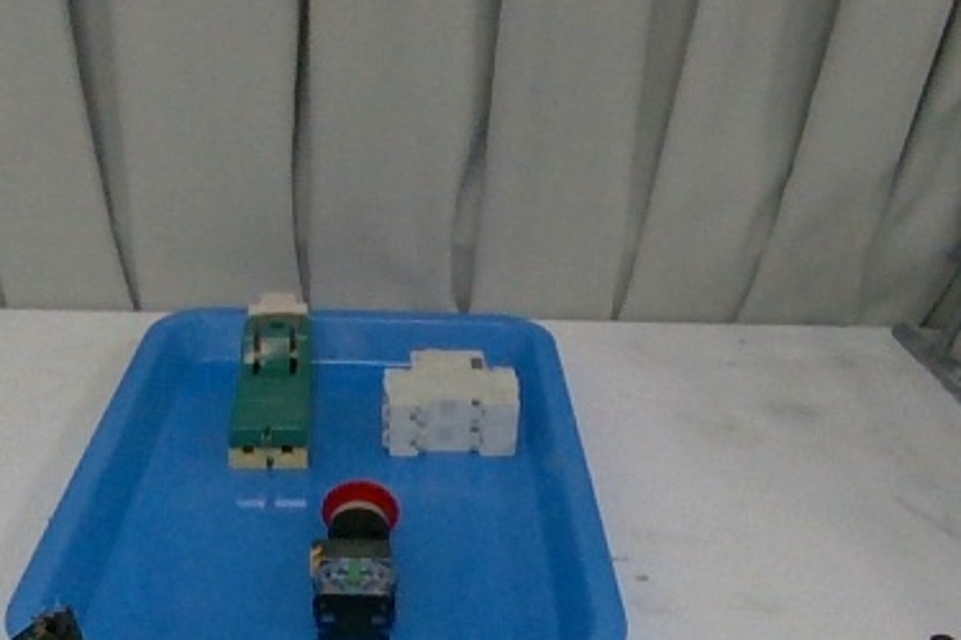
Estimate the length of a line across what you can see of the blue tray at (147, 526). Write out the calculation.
Physical size ≈ 25.9 cm
Edges: (71, 491), (599, 506)
Apparent size = √((599 - 71)² + (506 - 491)²) = 528 px
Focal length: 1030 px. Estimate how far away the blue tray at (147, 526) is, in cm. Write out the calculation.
Depth = focal length · physical size / apparent size = 1030 · 25.9 / 528 = 50.5 cm
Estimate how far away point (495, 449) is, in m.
0.593
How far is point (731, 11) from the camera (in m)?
0.623
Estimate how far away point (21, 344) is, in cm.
70.7
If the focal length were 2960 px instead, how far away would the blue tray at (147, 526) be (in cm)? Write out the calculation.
Depth = focal length · physical size / apparent size = 2960 · 25.9 / 528 = 145.2 cm
